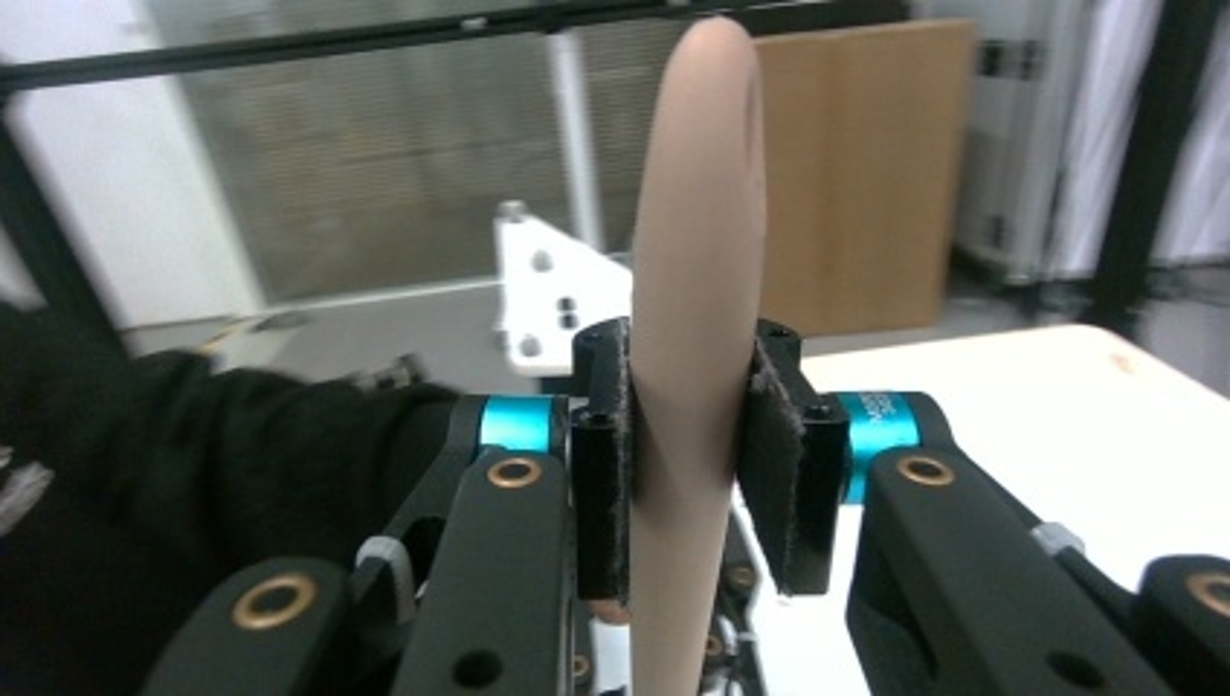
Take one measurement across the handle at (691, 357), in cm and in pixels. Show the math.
True size ~ 1.7 cm
Opposite edges: (630, 351), (748, 364)
Apparent size = sqrt((748 - 630)**2 + (364 - 351)**2) = 119 px
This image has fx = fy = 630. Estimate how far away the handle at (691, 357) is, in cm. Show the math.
Distance = focal length * true size / apparent size = 630 * 1.7 / 119 = 9.0 cm
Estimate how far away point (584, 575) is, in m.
0.082
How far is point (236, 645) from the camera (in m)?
0.048
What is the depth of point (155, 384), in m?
0.355
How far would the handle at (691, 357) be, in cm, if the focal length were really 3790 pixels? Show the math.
Distance = focal length * true size / apparent size = 3790 * 1.7 / 119 = 54.1 cm
